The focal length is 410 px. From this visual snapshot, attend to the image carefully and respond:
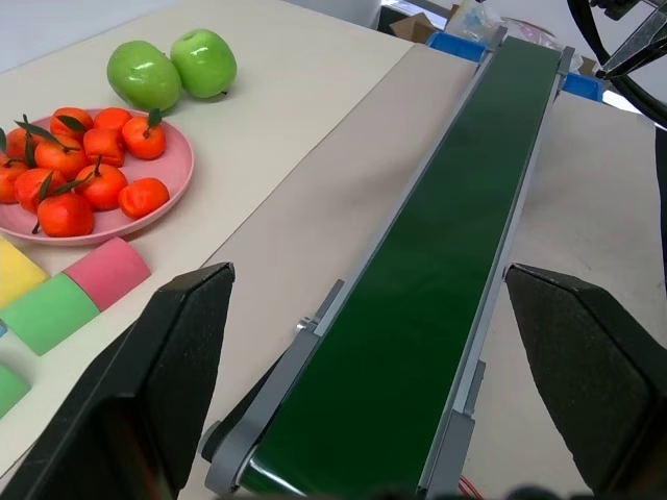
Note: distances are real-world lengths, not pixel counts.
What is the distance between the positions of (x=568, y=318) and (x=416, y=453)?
0.493ft

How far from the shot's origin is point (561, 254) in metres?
0.397

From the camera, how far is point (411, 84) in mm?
595

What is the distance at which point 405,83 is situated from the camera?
596 mm

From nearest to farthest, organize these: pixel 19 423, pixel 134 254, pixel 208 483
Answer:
pixel 208 483 → pixel 19 423 → pixel 134 254

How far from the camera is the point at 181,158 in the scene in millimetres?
416

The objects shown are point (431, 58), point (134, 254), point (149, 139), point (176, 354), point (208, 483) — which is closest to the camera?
point (176, 354)

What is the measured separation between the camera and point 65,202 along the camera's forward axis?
0.328 meters

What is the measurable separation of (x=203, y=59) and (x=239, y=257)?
10.18 inches

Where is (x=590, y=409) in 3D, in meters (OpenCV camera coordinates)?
(0.045, 0.027, 0.070)

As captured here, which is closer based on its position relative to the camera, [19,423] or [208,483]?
[208,483]

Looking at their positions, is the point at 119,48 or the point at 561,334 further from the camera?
the point at 119,48

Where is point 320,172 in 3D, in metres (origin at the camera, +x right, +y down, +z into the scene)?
(-0.013, -0.087, 0.444)

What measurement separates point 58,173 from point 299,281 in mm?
232

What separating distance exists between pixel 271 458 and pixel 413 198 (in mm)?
214

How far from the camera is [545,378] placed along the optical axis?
84 mm

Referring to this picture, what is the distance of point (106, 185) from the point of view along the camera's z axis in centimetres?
35.1

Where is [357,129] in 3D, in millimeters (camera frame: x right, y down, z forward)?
(31, -152, 505)

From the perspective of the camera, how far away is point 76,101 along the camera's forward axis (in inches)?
18.84

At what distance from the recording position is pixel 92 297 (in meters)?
0.303

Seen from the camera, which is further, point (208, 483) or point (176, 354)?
point (208, 483)

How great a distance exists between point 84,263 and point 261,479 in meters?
0.218

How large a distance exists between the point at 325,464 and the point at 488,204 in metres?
0.235
